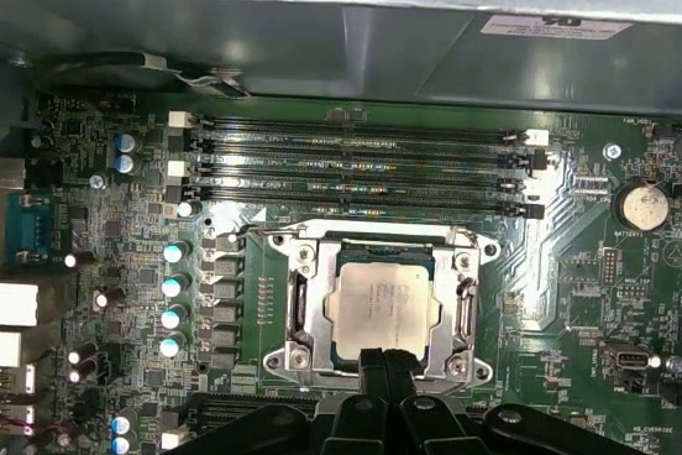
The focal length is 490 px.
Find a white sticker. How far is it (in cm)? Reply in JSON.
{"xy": [550, 26], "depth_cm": 10.8}
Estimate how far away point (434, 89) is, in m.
0.18
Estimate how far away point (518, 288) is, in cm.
21.9
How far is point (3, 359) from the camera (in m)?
0.19
